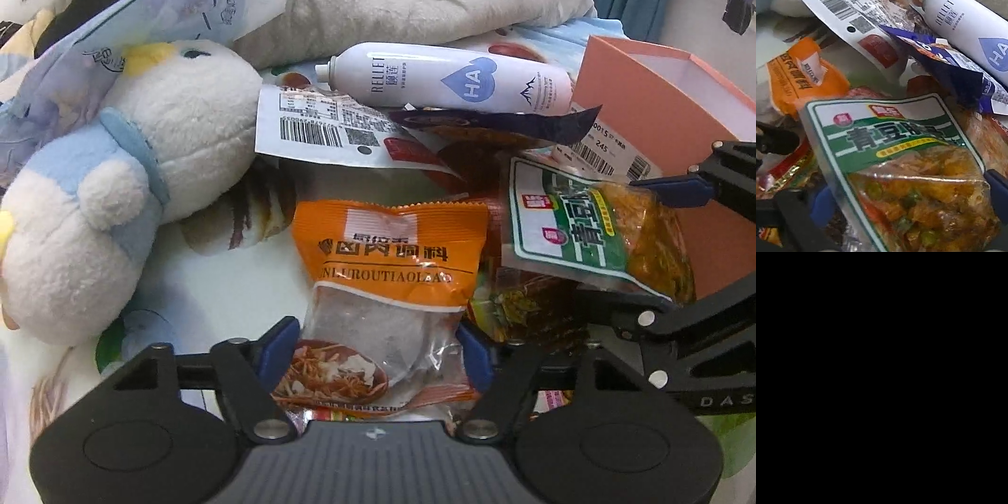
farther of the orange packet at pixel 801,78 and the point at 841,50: The point at 841,50
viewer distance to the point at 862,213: 0.13 m
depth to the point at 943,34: 0.31 m
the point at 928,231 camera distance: 0.14 m
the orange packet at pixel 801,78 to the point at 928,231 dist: 0.14 m
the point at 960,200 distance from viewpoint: 0.14 m
